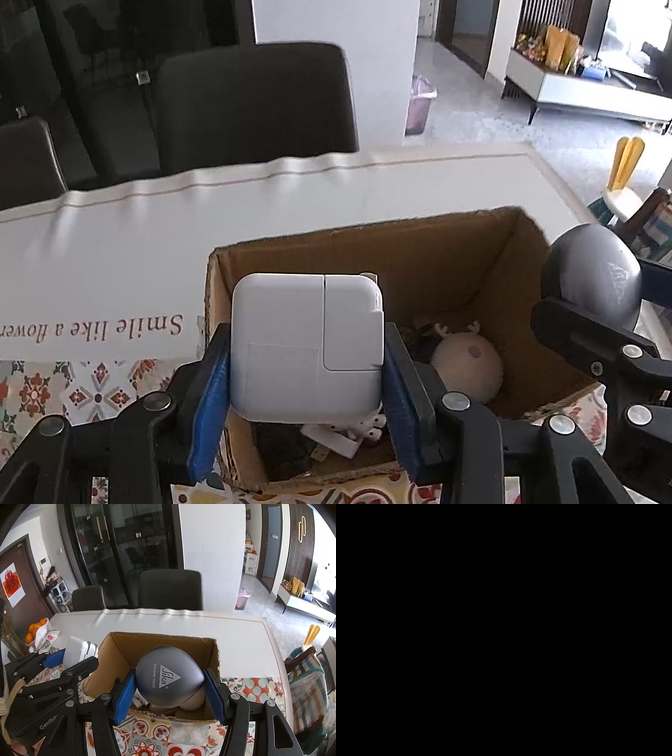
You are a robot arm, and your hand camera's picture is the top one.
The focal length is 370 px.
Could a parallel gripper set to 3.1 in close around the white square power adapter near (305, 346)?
yep

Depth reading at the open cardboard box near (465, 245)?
10.5 in

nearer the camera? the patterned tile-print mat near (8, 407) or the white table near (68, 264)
the patterned tile-print mat

